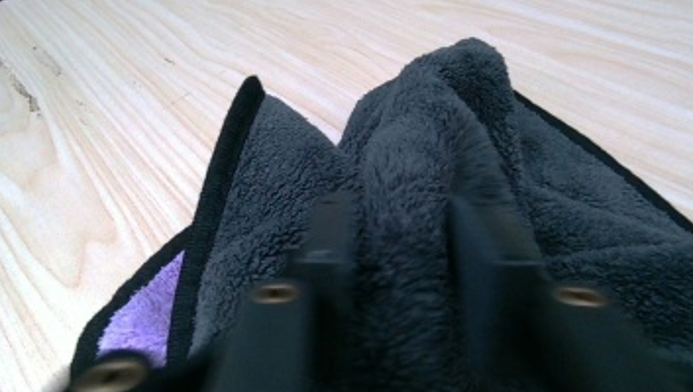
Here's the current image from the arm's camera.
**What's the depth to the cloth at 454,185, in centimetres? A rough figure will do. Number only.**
10

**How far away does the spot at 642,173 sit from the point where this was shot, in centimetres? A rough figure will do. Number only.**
17

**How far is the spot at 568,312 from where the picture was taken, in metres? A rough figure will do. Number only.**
0.06

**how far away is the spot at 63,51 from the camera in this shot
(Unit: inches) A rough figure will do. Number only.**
12

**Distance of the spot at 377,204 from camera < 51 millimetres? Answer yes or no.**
no

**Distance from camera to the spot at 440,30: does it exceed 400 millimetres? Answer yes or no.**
no

